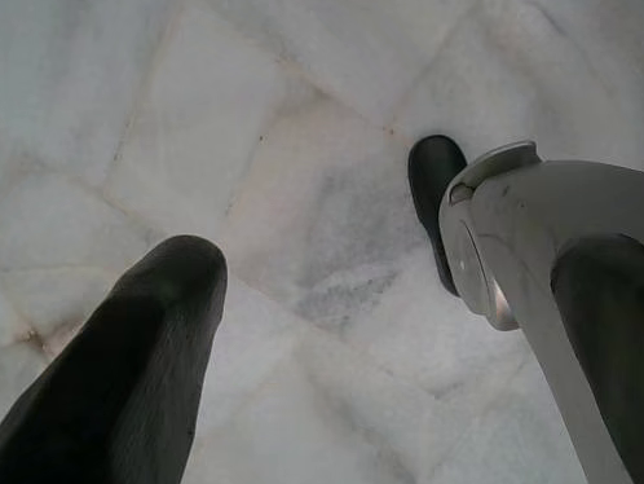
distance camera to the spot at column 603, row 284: 3 inches.
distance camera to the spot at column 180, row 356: 3 inches.
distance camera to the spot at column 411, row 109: 23 inches.
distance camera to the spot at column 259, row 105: 24 inches.
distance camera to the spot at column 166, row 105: 24 inches.
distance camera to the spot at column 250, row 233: 25 inches.
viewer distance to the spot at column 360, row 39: 23 inches.
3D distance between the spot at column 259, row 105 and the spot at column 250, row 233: 6 inches.
